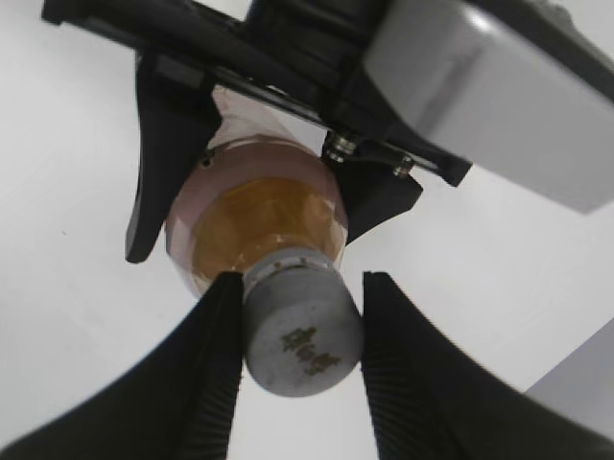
<question>Can you tell how far pixel x=562, y=111 is from the camera?</question>
<answer>Close to 3.5 in.</answer>
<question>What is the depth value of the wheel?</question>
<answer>There isn't a wheel in this view.</answer>
<question>What's the z-distance of pixel x=535, y=130 from the camera?</question>
<answer>3.6 in or so.</answer>
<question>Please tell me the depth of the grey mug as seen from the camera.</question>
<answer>I don't see a grey mug.</answer>
<question>distance camera the cap</question>
<answer>4.2 in or so.</answer>
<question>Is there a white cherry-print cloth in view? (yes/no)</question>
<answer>no</answer>
